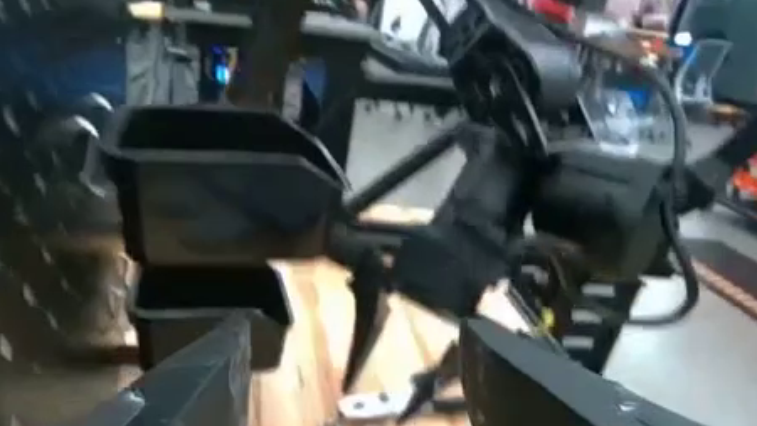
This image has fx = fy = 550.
| the black bin at column 184, row 297 offset from fingertips along pointing direction | 0.252 m |
| the black bin at column 184, row 297 left/right from fingers | 0.100 m left |
